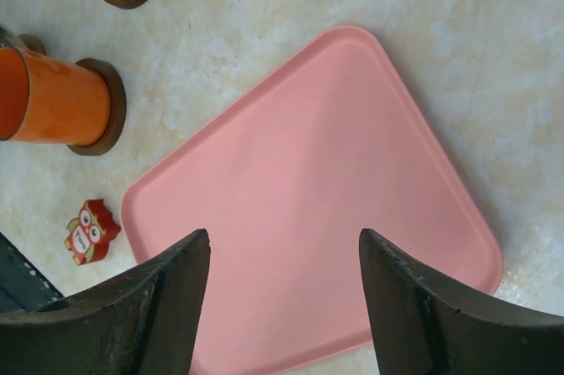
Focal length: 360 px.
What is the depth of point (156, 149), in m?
0.370
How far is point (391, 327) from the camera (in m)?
0.103
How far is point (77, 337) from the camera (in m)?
0.055
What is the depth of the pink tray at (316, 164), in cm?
29.2
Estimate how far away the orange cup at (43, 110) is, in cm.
33.9
